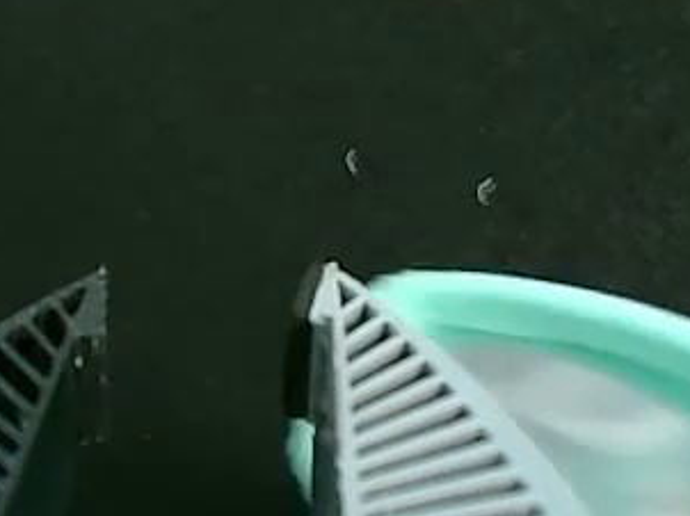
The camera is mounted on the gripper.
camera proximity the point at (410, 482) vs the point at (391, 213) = point at (410, 482)
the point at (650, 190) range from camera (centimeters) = 34.0
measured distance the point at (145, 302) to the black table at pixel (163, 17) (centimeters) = 9.7
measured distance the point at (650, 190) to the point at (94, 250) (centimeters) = 17.3
